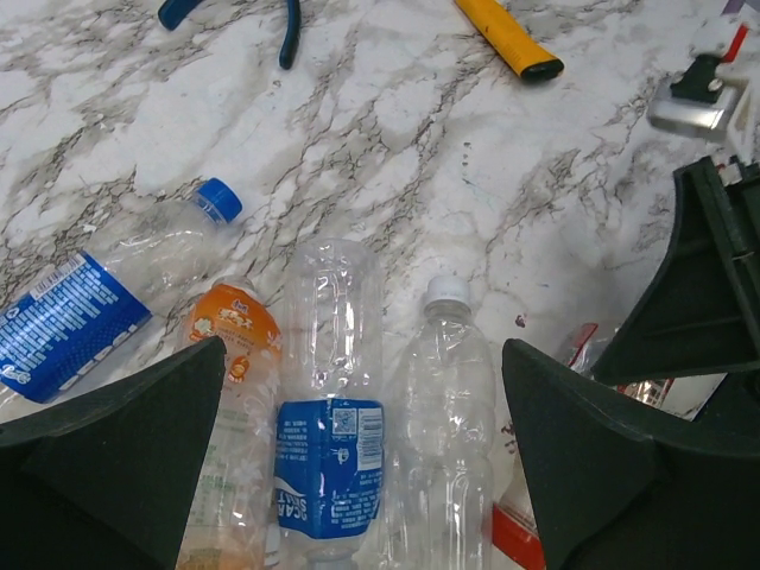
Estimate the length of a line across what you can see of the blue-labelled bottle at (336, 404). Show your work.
Physical size ≈ 5.9 cm
Endpoints: (282, 403), (382, 406)
Apparent size = √((382 - 282)² + (406 - 403)²) = 100 px
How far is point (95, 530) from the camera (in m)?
0.082
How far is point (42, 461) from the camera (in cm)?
6.9
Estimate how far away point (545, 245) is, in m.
0.371
